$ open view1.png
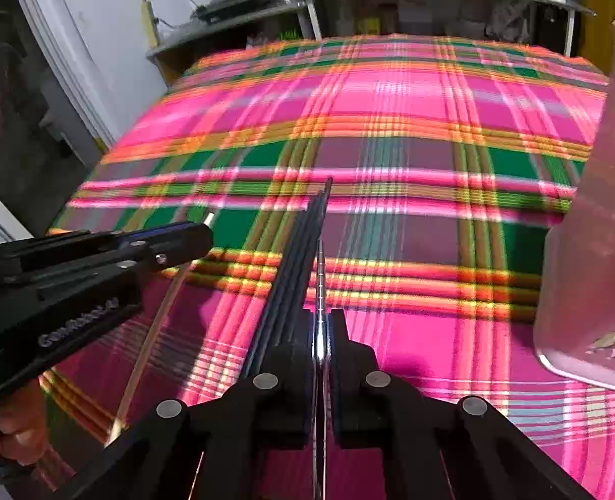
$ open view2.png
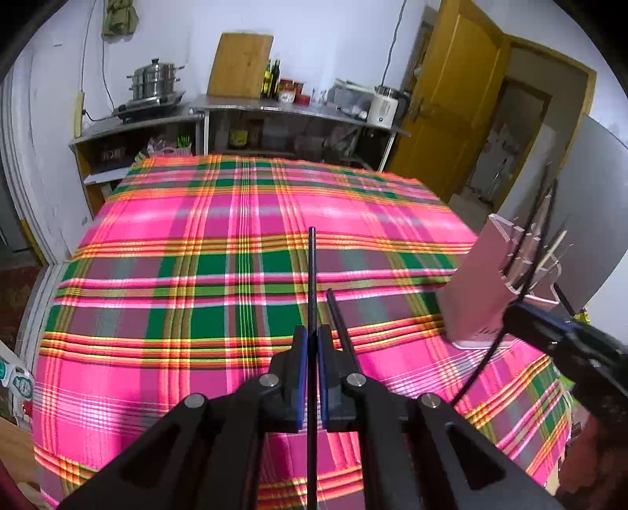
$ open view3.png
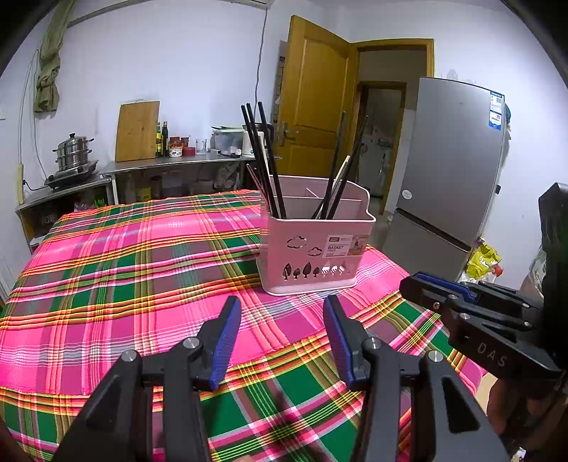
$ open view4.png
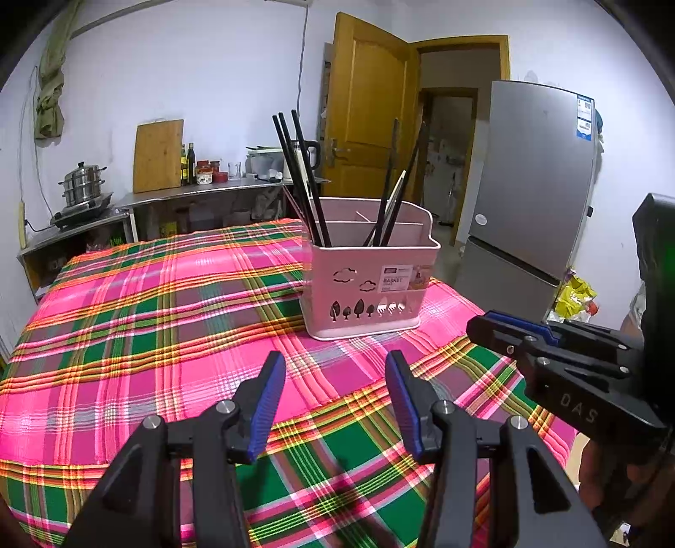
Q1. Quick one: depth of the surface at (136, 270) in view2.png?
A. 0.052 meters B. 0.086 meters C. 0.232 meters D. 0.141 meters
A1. C.

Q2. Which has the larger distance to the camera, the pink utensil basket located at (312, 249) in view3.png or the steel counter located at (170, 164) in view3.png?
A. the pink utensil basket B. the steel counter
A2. B.

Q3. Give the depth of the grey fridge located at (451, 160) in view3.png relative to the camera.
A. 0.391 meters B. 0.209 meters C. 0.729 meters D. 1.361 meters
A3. C.

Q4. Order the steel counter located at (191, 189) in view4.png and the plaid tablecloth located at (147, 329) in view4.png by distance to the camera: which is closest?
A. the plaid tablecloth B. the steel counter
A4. A.

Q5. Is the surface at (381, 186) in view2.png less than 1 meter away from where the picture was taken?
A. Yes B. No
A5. A.

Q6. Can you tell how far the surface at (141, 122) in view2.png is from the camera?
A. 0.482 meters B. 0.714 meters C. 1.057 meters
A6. B.

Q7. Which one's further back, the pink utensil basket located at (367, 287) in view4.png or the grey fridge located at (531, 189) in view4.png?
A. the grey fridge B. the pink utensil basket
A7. A.

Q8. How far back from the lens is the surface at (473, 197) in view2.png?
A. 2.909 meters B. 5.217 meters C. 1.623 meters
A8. A.

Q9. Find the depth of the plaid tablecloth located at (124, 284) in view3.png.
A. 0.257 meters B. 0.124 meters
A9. A.

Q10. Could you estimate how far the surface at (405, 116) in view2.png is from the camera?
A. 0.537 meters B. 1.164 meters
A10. B.

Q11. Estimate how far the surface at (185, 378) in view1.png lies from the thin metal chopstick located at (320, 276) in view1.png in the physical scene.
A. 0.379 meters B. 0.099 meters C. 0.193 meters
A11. B.

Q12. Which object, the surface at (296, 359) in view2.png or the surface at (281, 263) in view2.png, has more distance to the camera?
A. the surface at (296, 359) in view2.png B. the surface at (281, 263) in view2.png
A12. B.

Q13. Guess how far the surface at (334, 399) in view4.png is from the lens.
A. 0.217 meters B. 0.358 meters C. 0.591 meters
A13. A.

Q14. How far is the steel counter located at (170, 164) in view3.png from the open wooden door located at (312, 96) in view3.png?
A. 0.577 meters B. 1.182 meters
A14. B.

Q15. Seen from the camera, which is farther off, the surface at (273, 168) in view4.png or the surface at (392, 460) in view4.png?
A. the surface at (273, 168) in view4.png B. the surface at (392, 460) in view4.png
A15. A.

